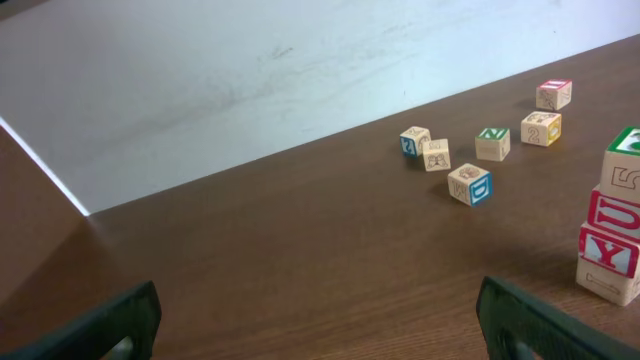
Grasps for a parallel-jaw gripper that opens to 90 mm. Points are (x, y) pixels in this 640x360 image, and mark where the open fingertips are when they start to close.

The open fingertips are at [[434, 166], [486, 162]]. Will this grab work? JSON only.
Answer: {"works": false, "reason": "misses"}

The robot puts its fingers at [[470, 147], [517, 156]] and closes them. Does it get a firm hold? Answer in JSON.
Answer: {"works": true}

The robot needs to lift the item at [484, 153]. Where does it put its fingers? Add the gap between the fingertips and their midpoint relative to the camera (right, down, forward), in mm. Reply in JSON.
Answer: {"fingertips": [[467, 152], [520, 148]], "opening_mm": 59, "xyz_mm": [213, -38, 401]}

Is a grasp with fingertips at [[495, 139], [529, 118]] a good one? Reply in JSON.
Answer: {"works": false, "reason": "misses"}

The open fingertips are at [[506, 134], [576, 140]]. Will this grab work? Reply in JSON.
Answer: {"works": true}

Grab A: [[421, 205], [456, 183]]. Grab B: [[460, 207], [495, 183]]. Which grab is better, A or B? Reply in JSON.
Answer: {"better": "B", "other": "finger_hits_object"}

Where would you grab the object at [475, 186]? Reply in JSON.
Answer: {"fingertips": [[435, 201], [511, 188]]}

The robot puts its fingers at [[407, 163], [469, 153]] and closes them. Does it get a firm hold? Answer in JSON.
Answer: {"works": true}

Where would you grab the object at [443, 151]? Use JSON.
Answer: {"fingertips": [[418, 163], [458, 158]]}

